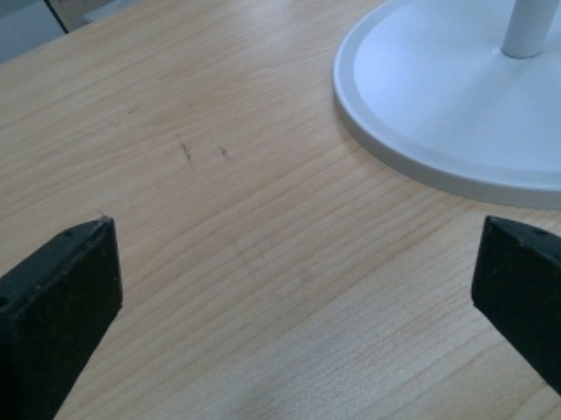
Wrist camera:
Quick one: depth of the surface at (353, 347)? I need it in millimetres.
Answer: Close to 153 mm.
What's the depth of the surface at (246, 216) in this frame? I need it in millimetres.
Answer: Roughly 203 mm.
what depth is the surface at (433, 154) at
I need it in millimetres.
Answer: Around 191 mm.
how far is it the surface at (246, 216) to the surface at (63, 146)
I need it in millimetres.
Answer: I'd say 169 mm.
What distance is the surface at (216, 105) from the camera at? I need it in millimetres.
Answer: It's 267 mm away.
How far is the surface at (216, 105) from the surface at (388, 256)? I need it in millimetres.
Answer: 163 mm
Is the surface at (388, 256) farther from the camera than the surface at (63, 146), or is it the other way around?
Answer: The surface at (63, 146) is more distant.
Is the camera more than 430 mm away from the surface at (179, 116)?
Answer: No.
